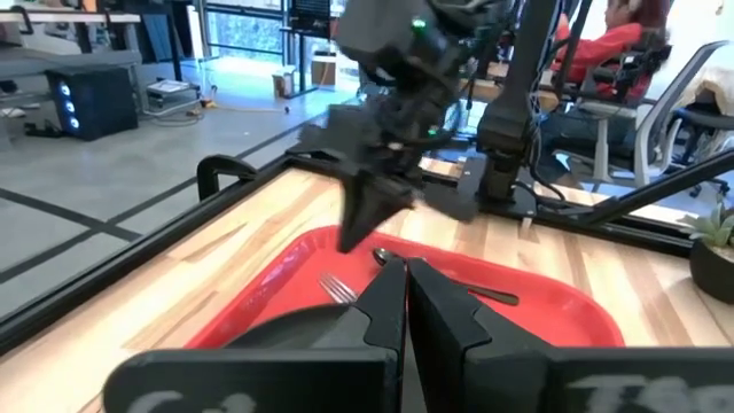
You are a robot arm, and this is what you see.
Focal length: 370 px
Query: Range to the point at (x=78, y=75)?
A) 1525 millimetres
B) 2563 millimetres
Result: B
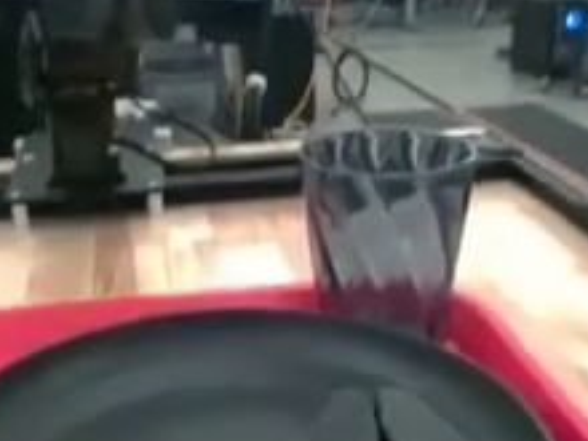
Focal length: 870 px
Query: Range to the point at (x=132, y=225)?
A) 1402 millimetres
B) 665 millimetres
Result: B
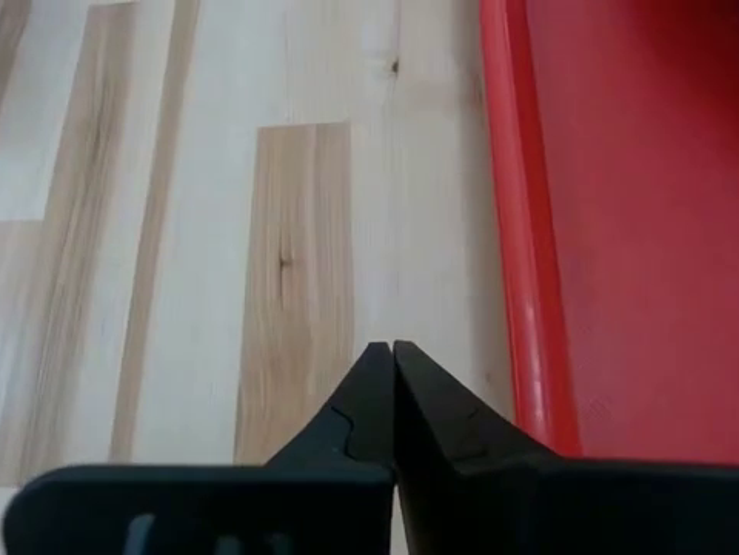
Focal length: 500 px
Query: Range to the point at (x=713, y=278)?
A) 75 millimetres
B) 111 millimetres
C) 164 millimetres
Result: C
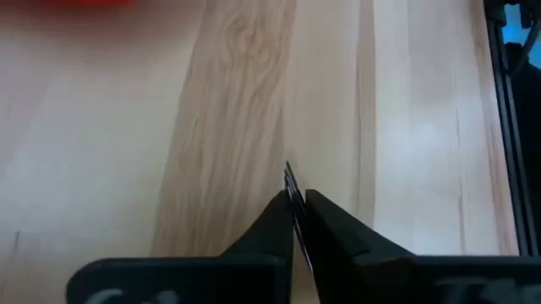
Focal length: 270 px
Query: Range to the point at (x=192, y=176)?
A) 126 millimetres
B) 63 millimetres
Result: A
